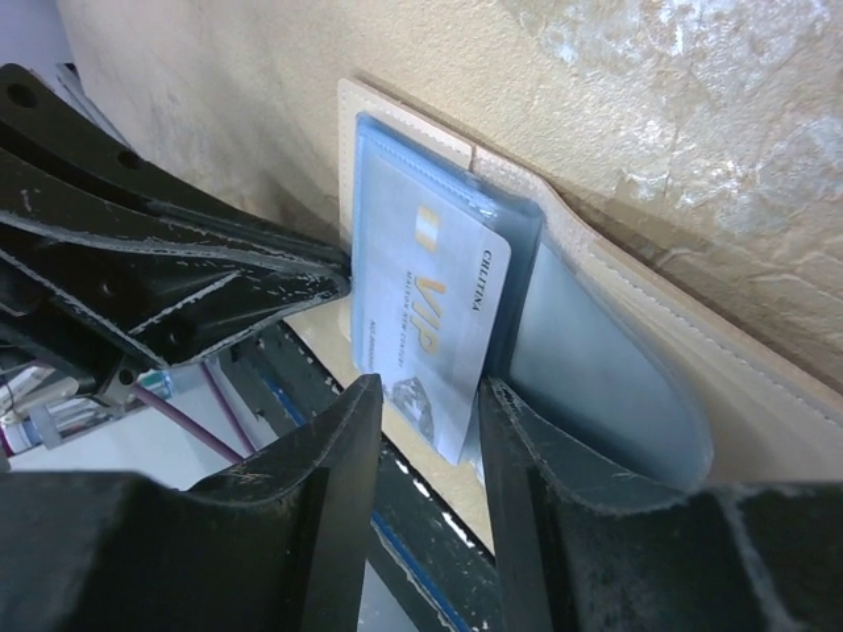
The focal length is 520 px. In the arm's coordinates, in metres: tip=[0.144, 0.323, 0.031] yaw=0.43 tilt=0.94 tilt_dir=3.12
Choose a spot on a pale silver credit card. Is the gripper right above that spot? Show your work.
Pale silver credit card: at (428, 266)
Going straight down, the gripper lands at: (443, 378)
Gap right in the image ≈ -0.007 m
Gap up in the image ≈ 0.034 m
Image right, in the arm's axes = (cos(yaw), sin(yaw)) = (cos(0.43), sin(0.43)) = (0.909, 0.417)
Image up, in the arm's axes = (-sin(yaw), cos(yaw)) = (-0.417, 0.909)
Move = gap right · image right + gap up · image up = -0.007 · (0.909, 0.417) + 0.034 · (-0.417, 0.909) = (-0.021, 0.028) m
New position = tip + move = (0.144, 0.323) + (-0.021, 0.028) = (0.123, 0.351) m
Distance to move = √((-0.021)² + 0.028²) = 0.035 m
Lined up (within 0.02 m)? 0.035 ≥ 0.02, so no
